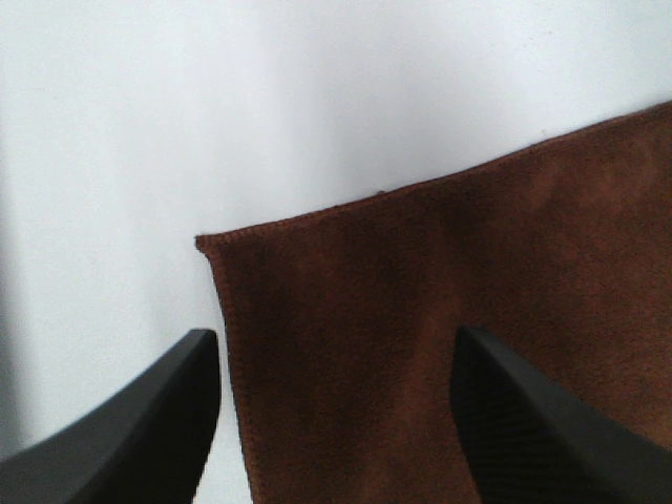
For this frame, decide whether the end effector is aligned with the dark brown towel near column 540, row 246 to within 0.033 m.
no
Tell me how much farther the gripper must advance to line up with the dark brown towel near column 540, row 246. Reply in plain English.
Measured along the approach axis, the fingertips are short of the dark brown towel near column 540, row 246 by 7.8 cm.
